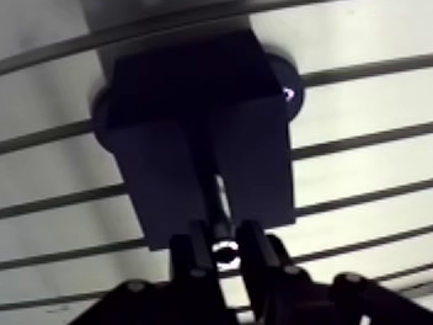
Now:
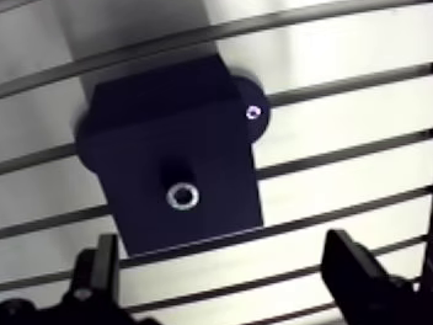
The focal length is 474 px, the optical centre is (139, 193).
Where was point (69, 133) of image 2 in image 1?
[86, 109]
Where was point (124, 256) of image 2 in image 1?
[138, 237]
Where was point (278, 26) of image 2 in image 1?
[317, 1]
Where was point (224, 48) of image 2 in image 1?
[257, 23]
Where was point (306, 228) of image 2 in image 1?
[333, 211]
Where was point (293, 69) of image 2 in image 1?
[331, 48]
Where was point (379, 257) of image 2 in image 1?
[404, 242]
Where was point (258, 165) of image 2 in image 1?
[294, 145]
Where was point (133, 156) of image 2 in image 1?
[161, 147]
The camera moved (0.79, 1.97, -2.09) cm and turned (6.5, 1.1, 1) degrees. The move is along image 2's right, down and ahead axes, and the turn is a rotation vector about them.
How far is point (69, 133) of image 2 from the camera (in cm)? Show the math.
Match in image 1: (86, 109)
Lens distortion: small
With the camera's turn undone = (86, 109) rotated by (-6.5, -1.1, -1) degrees = (77, 164)
Shift in y = 164 - 133 = 31 px
Pixels from centre = 164 - 193 = -29 px
Depth = (focal length × move down - pixels from centre × move ahead) / shift = (474 × 1.97 - (-29) × (-2.09)) / 31 = (933.78 - 60.61) / 31 = 873.17 / 31 = 28.2 cm
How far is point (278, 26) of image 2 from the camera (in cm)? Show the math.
Match in image 1: (317, 1)
Lens distortion: too large to triangulate
Estimated depth ≈ 25.2 cm
